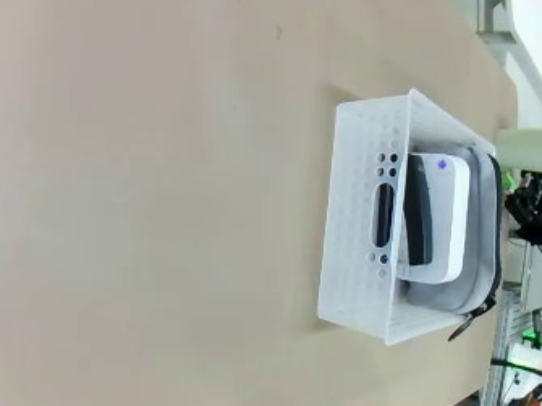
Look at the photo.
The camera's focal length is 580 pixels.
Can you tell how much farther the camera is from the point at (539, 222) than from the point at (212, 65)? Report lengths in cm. Depth difference is 57.9 centimetres.
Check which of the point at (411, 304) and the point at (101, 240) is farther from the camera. The farther one is the point at (411, 304).
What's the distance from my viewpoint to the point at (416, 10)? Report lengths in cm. The camera is 66.5 centimetres from the point at (416, 10).
